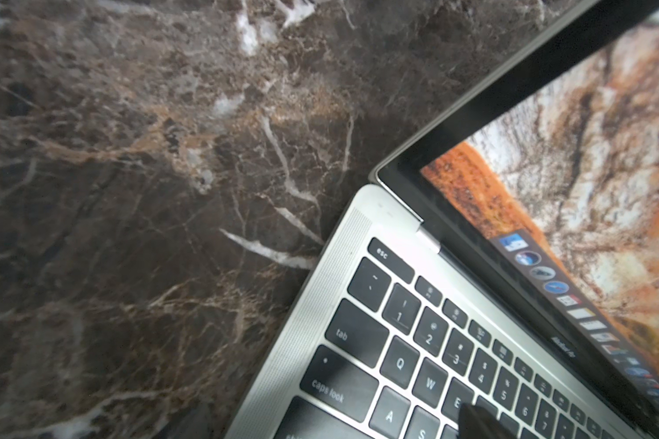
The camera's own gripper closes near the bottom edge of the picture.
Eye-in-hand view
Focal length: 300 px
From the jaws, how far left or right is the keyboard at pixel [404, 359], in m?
0.031 m to the right
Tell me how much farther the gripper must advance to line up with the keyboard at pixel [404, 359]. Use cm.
3.3 cm
